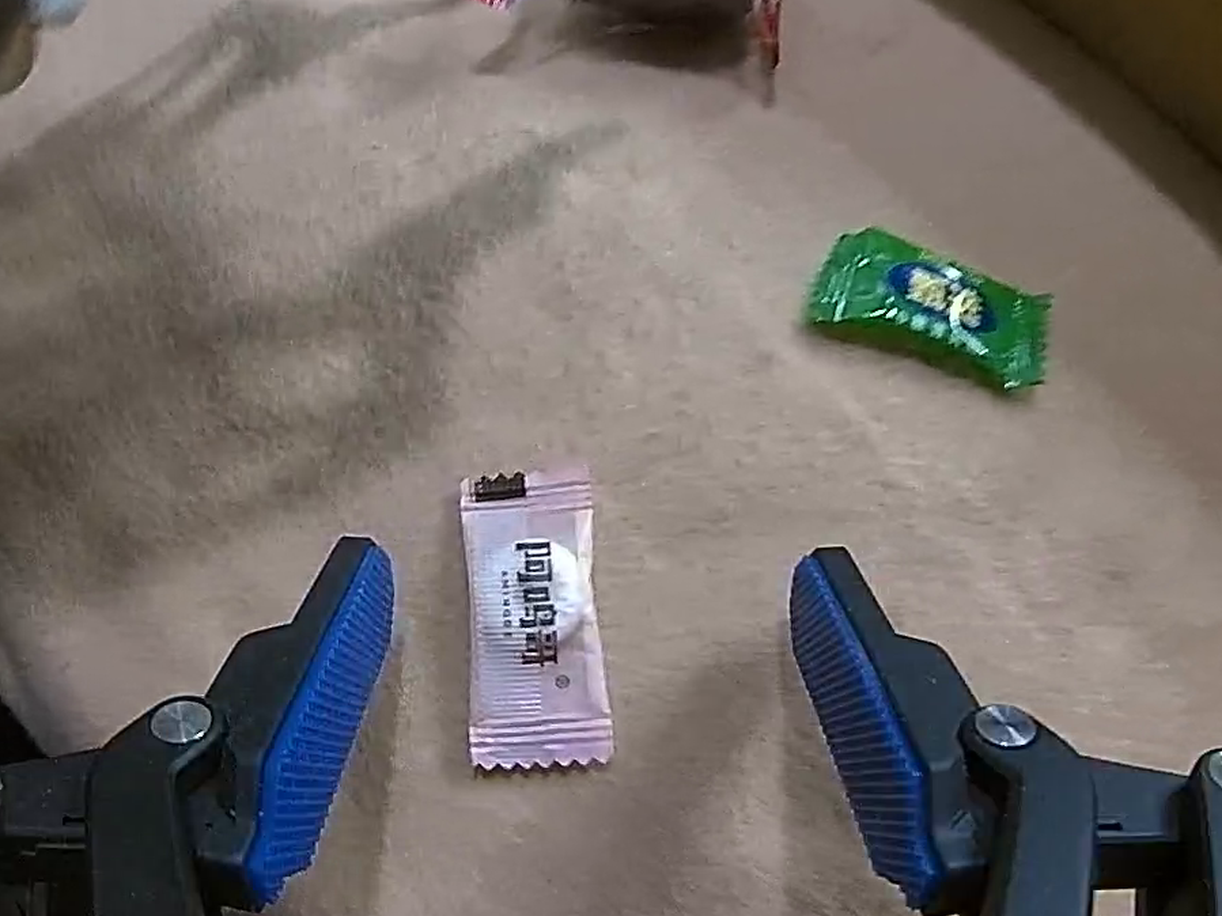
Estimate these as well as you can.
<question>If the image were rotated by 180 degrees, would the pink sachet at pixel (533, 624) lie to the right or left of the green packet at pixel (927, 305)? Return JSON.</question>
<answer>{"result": "right"}</answer>
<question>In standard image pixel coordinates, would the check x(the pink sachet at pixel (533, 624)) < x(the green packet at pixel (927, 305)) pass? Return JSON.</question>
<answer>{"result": "yes"}</answer>
